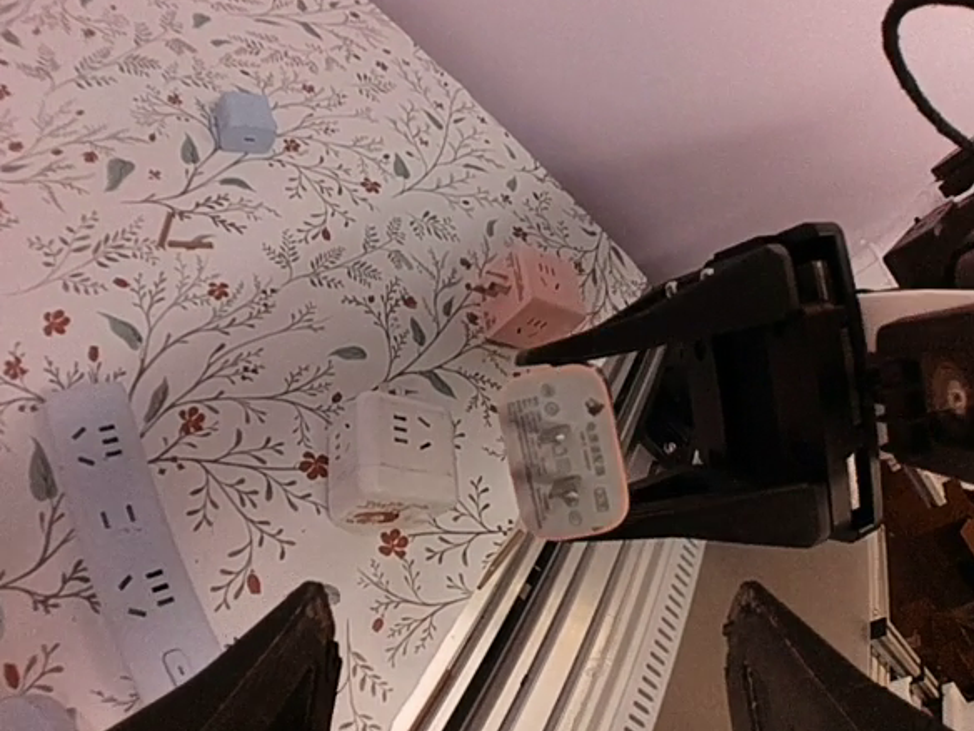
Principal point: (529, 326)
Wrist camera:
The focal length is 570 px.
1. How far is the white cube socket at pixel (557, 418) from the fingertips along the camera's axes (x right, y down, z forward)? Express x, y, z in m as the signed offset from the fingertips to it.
(0.006, -0.031, 0.041)
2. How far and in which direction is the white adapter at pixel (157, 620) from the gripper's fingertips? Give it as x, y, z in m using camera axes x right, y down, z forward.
(-0.155, 0.070, 0.088)
